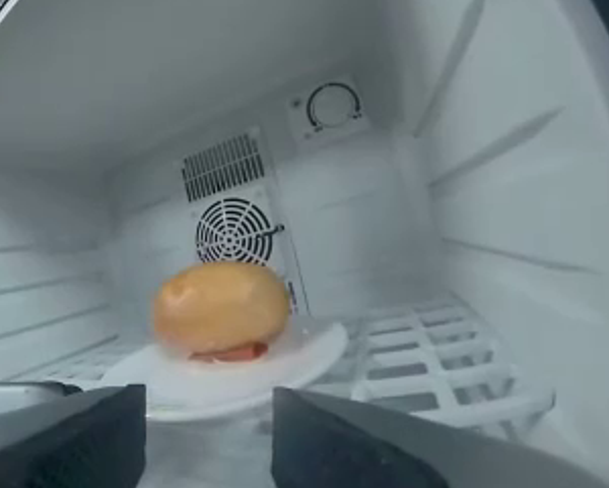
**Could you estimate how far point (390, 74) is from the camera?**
21.7 cm

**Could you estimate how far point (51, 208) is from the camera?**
25.3 cm

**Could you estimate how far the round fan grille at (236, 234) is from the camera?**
28.6 cm

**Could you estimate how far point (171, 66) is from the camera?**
19.5 cm

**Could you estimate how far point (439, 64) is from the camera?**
13.1 cm

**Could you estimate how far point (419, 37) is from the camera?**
13.9 cm

